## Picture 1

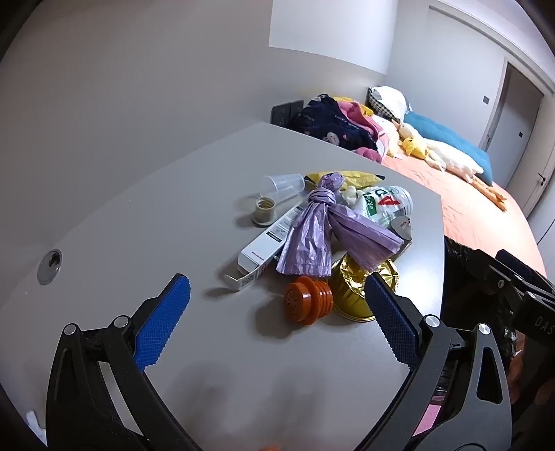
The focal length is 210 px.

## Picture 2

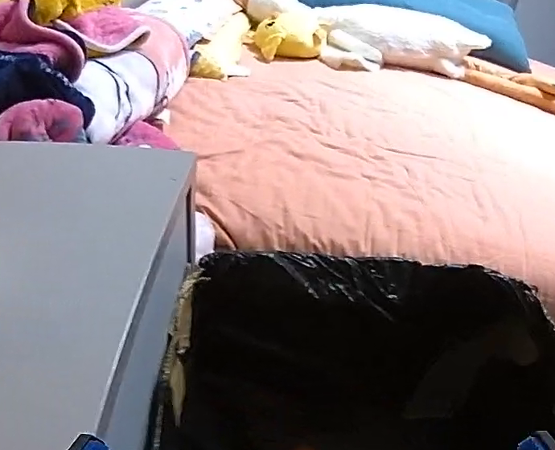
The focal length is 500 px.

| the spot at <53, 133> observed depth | 489 millimeters. |
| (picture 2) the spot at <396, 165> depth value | 986 millimeters. |
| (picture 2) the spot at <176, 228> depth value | 342 millimeters. |
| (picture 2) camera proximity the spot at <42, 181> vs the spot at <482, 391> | The spot at <42, 181>. |
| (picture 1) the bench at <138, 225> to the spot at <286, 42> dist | 577 millimeters. |
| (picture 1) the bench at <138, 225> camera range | 252 millimeters. |
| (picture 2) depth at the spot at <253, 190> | 842 millimeters. |
